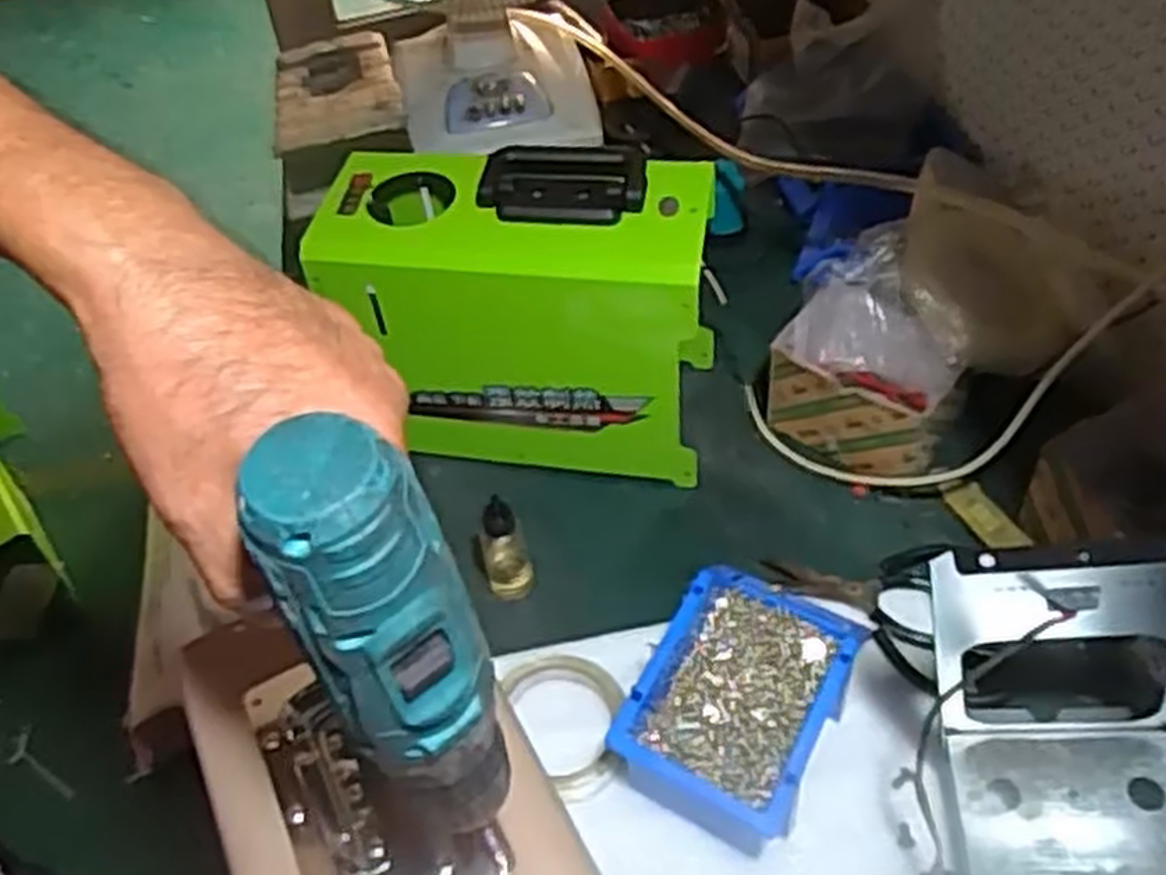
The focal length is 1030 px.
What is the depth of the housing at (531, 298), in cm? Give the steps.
Edges: (300, 270), (702, 270)
Physical size: about 33.2 cm
Size in pixels = 702 - 300 = 402 px
Distance = focal length * physical size / size in pixels = 1030 * 33.2 / 402 = 85.1 cm
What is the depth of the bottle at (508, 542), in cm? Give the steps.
Edges: (489, 497), (523, 597)
Physical size: about 8.1 cm
Size in pixels = sqrt((523 - 489)^2 + (597 - 497)^2) = 106 px
Distance = focal length * physical size / size in pixels = 1030 * 8.1 / 106 = 78.7 cm
